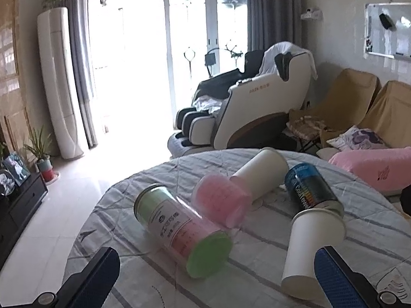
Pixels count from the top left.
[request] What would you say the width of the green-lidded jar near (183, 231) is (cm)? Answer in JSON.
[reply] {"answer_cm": 5.7}
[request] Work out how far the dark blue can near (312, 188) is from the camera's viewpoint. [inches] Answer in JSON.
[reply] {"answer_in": 12.5}
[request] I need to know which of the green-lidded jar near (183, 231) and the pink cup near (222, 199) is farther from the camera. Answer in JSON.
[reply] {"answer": "pink cup"}
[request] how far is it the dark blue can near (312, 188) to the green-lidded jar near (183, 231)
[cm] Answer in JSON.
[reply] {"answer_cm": 19.3}
